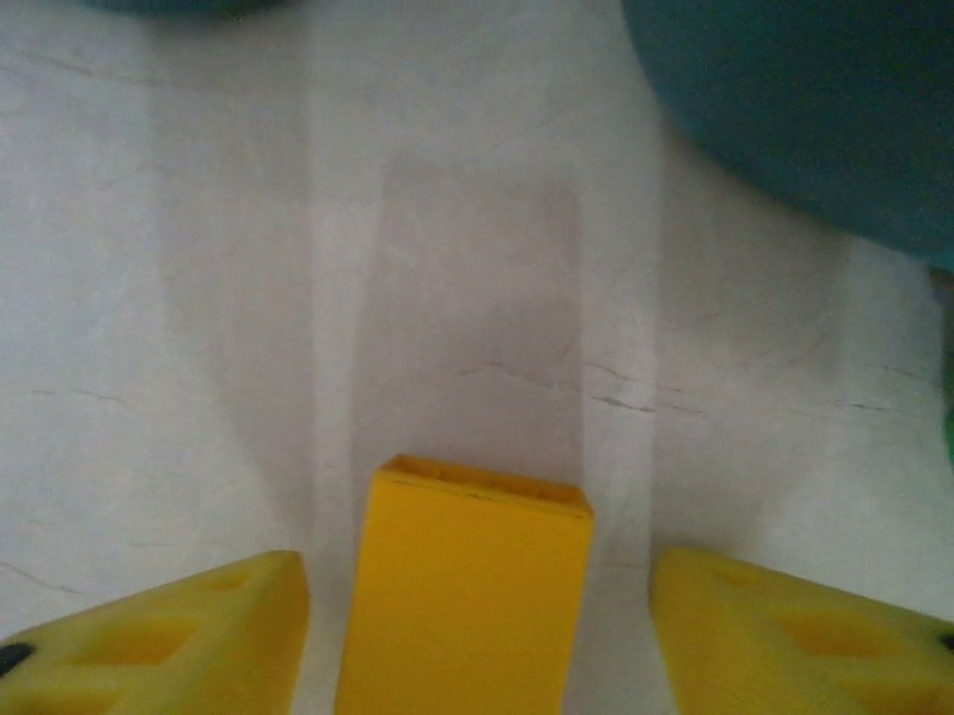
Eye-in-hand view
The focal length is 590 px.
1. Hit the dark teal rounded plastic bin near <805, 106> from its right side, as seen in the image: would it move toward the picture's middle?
yes
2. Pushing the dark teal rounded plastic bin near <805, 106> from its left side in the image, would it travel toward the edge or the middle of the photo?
the edge
